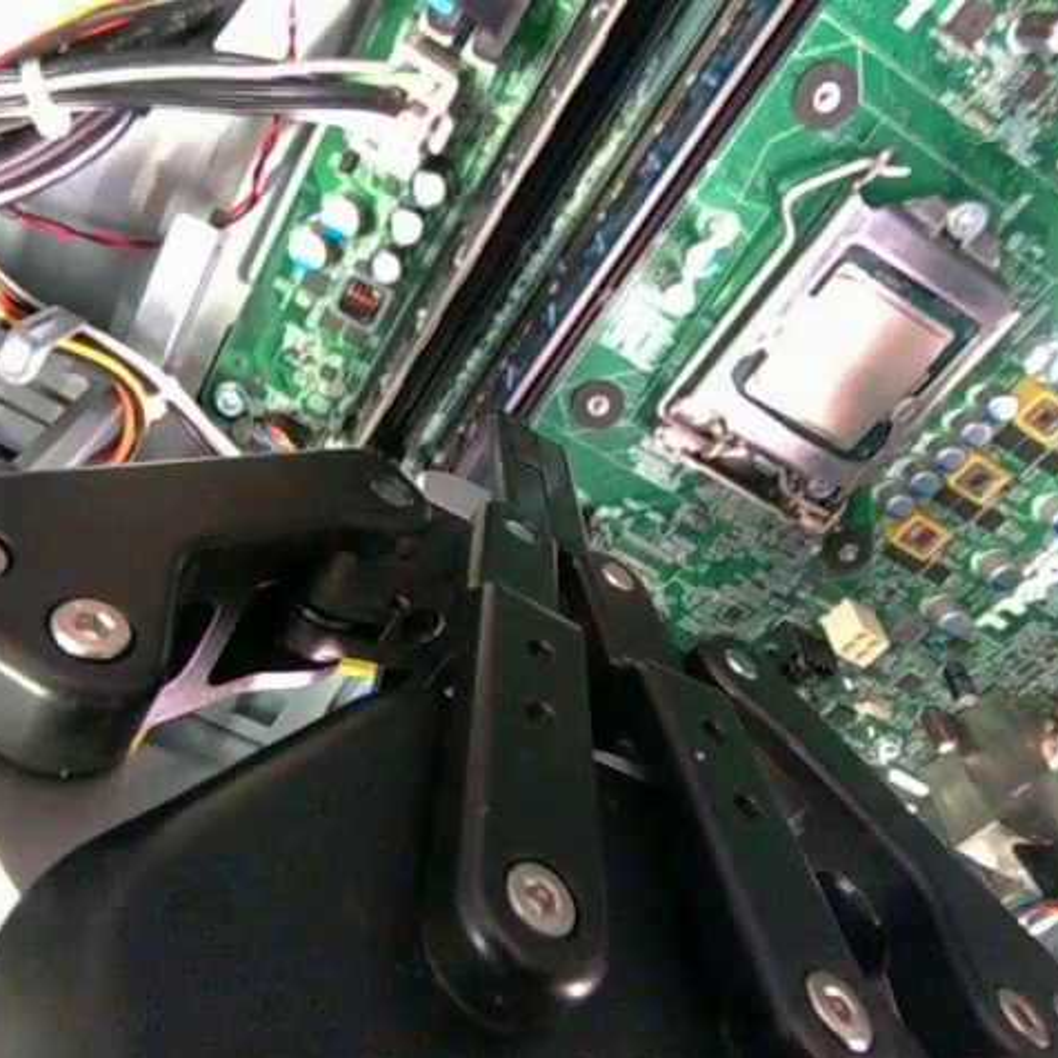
Is the horizontal gap from the green circuit board at column 327, row 323 to the right edge bigger than half the image width? yes
Splitting the photo down the middle, which half would be wrong to throw away if the processor socket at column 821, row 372 is needed, left or right? right
